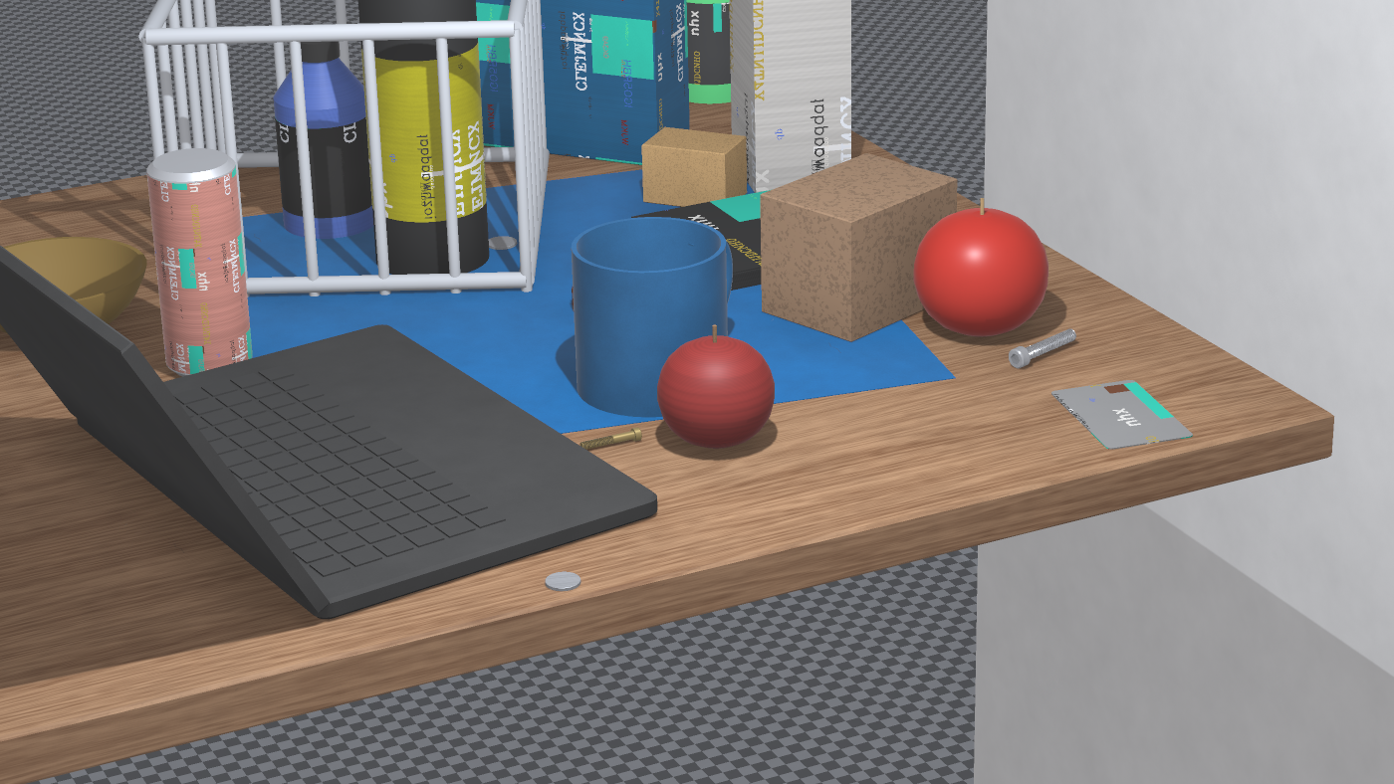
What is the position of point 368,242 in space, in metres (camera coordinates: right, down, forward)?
(-0.223, -0.102, 2.068)

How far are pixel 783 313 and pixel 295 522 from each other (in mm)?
407

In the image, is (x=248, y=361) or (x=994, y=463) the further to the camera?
(x=248, y=361)

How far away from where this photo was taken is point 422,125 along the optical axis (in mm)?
1960

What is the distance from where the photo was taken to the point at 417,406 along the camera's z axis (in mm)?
1786

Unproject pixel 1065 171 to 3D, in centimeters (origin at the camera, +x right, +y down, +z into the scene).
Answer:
(29.5, -17.6, 242.9)

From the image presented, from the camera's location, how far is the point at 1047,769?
104.53 inches

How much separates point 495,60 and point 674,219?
42.2 cm

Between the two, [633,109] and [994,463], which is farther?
[633,109]

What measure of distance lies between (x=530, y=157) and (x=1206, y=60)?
1.769ft

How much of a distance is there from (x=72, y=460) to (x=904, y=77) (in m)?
3.49

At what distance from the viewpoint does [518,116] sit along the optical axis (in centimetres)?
193.0

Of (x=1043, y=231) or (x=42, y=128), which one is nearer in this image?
(x=1043, y=231)

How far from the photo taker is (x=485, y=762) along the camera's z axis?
3.10 m

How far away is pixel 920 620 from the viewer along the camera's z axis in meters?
3.36

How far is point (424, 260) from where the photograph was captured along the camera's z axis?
199.8cm

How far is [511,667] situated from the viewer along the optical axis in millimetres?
3283

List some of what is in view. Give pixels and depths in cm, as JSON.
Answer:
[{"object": "bottle", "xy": [328, 146], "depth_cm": 205.0}, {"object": "bolt", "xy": [613, 439], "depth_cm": 175.6}]
